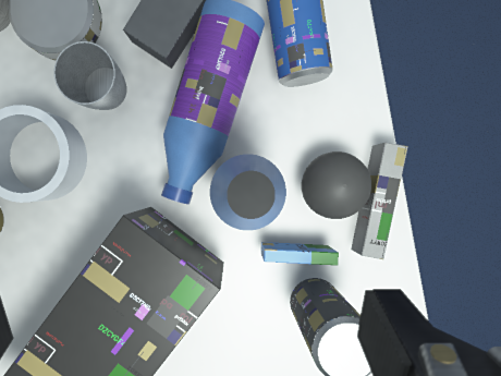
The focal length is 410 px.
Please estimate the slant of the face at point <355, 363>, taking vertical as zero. 90 deg
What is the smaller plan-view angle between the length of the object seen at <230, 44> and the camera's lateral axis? 72 deg
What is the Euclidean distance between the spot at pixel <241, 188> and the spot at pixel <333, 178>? 5.9 in
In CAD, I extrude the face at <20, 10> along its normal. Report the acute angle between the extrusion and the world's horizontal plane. 90 deg
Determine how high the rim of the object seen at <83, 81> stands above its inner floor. 2.4 in
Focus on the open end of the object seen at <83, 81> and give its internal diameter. 2.1 in
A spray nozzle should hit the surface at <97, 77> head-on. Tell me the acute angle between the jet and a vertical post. 1 deg
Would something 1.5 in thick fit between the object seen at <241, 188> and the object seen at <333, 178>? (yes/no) No
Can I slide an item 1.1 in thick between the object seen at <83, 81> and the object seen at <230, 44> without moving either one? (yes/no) Yes
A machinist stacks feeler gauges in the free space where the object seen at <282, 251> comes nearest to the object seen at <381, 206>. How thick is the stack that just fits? 1.0 in
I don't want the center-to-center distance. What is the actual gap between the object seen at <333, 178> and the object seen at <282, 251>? 1.2 in
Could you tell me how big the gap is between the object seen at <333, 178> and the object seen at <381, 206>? 0.2 in
